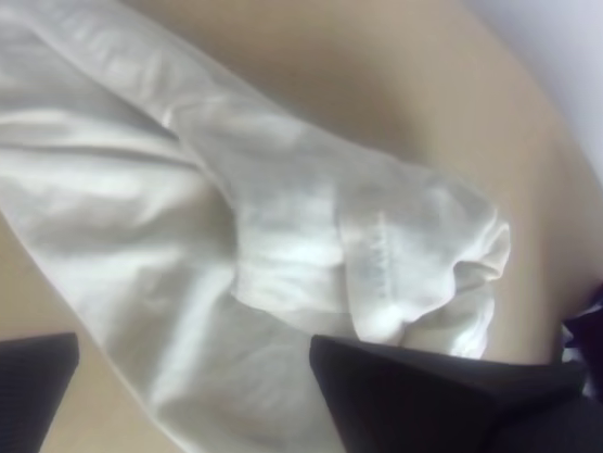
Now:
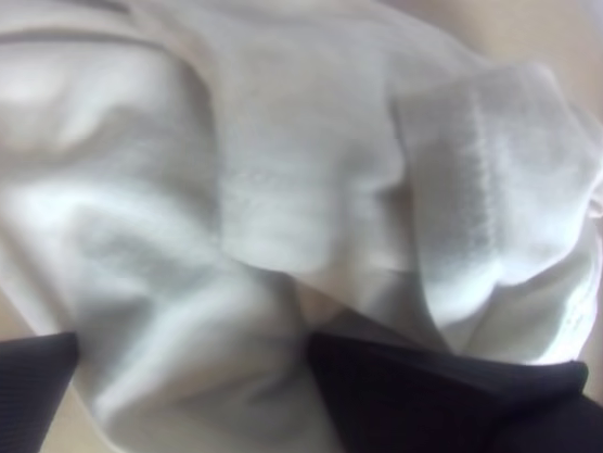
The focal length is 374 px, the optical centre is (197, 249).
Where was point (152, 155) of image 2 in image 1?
[189, 243]
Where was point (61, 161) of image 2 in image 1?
[128, 241]
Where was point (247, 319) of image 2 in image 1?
[243, 344]
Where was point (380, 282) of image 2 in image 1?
[324, 324]
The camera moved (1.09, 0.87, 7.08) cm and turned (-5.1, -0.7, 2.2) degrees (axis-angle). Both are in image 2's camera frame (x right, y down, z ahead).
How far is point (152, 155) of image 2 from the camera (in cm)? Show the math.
In image 1: (189, 243)
Lens distortion: small
Corrected for the turn = (189, 243) rotated by (5.1, 0.7, -2.2) degrees = (193, 210)
Disparity in y = 210 - 155 = 55 px
Pixels from centre = 210 - 249 = -39 px
Depth = (focal length * move down - pixels from centre * move ahead) / disparity = (374 * 0.87 - (-39) * 7.08) / 55 = (325.38 - (-276.12)) / 55 = 601.5 / 55 = 10.9 cm
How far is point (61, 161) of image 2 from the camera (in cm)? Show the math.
In image 1: (128, 241)
Lens distortion: too large to triangulate
Estimated depth: about 10.9 cm
